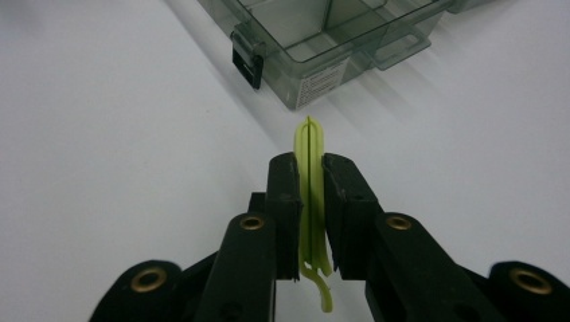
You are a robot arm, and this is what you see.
Depth to the thin yellow-green plastic clip @ [309, 168], please. 9.1 cm.
Which of the two, pixel [350, 262] or pixel [347, 145], is further from the camera? Pixel [347, 145].
Please tell me the depth of pixel [448, 223] as seen from the camera. 15.4 cm.
Work out whether pixel [79, 120] or pixel [362, 201] is the more distant one. Pixel [79, 120].
Let me know the depth of pixel [67, 185]. 15.0 cm.
